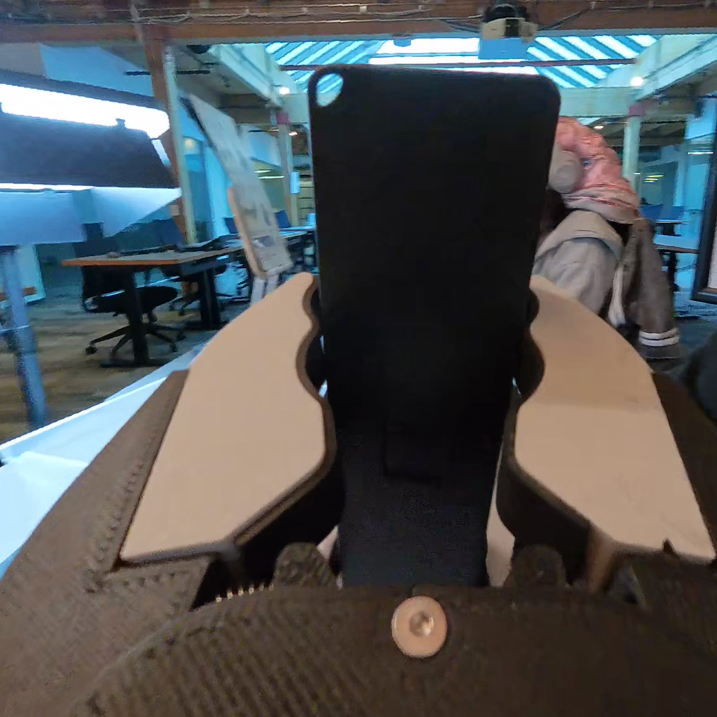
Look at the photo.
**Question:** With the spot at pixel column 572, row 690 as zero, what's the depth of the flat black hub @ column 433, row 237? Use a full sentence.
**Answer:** Along the optical axis, the flat black hub @ column 433, row 237 is offset behind the spot at pixel column 572, row 690 by 0.043 metres.

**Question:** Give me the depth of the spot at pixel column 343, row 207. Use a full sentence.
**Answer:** The estimated depth of the spot at pixel column 343, row 207 from the camera is 0.090 metres.

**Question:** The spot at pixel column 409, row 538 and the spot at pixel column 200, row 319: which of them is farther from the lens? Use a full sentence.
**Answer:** Checking the spot at pixel column 409, row 538 against the spot at pixel column 200, row 319, the farther from the camera turns out to be the spot at pixel column 200, row 319.

